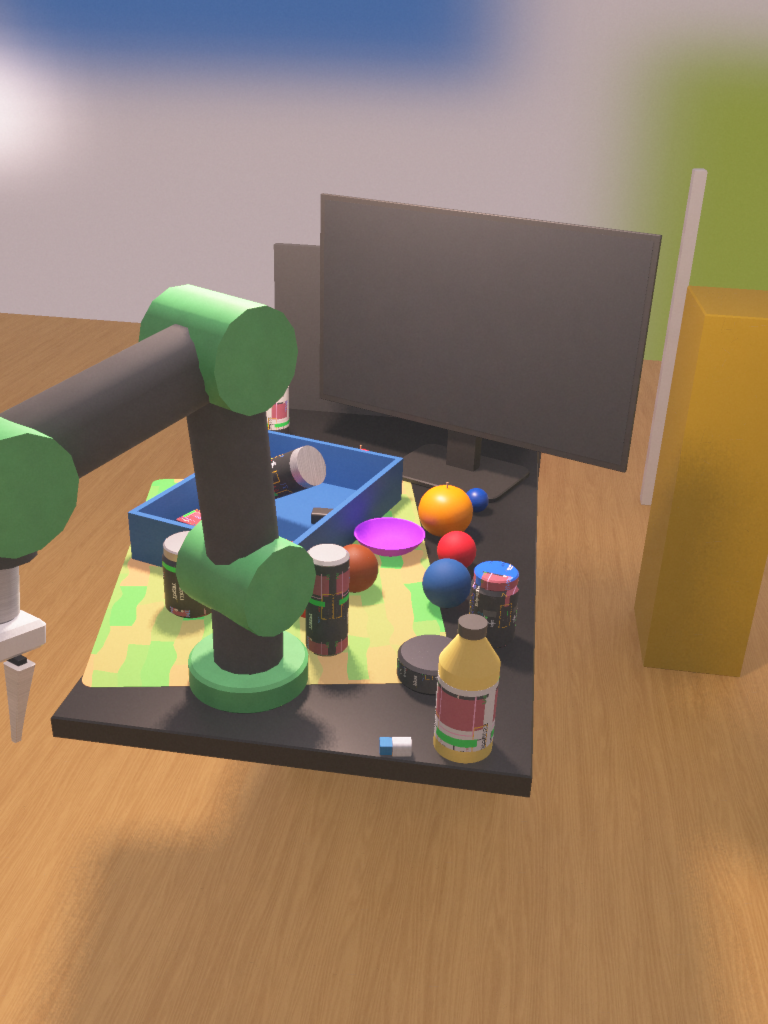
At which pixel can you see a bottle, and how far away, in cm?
(297, 471), 141.7 cm

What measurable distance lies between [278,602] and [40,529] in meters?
0.315

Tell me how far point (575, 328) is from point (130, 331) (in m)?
4.826

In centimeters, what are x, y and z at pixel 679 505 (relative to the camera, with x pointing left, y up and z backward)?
(-79.2, 1.7, -261.3)

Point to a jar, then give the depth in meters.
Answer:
(496, 600), 1.200 meters

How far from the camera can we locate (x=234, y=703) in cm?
109.0

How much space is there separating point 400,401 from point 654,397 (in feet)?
11.960

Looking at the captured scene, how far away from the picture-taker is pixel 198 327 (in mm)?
911

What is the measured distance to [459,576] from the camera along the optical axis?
128.9 cm

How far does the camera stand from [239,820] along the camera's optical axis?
7.314ft

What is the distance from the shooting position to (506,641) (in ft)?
4.041

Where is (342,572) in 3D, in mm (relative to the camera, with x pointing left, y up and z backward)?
(49, -72, -1161)

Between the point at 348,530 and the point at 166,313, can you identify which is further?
the point at 348,530

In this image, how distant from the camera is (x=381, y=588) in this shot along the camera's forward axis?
1.365 metres

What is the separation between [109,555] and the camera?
3.348 meters

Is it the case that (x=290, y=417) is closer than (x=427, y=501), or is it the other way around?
(x=427, y=501)

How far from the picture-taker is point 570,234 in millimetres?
1474

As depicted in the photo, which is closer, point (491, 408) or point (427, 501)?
point (427, 501)

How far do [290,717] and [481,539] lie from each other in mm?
523
